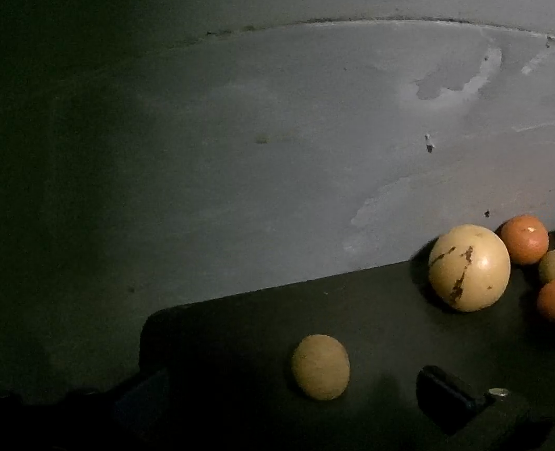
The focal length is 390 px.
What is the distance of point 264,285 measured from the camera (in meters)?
0.213

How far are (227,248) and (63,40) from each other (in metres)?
0.123

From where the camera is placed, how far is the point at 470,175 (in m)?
0.185

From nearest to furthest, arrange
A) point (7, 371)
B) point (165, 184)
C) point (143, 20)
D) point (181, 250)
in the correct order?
point (143, 20) → point (165, 184) → point (181, 250) → point (7, 371)

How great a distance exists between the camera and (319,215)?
18.7 cm

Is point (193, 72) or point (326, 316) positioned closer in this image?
point (193, 72)

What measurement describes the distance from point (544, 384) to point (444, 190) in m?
0.116

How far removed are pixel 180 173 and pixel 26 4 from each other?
9.6cm

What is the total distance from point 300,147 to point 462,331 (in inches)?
4.92

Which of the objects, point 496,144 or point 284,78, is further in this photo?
point 496,144

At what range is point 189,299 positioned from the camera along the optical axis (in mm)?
212

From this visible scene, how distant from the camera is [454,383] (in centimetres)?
11.5

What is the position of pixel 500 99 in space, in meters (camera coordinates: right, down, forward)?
(0.104, -0.063, 0.155)

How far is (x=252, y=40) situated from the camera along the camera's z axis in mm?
126

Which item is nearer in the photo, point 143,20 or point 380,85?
point 143,20

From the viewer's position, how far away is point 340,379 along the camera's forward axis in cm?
15.6

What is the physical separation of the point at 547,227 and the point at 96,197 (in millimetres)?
276

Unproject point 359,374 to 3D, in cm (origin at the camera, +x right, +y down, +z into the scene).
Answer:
(3.9, 7.0, 17.2)

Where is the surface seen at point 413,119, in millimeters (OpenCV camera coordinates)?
(59, -48, 158)

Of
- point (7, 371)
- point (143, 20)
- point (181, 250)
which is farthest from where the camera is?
point (7, 371)

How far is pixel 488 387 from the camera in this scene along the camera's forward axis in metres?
0.155

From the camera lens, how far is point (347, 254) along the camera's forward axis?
209mm

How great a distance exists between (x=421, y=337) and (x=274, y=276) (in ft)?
0.279
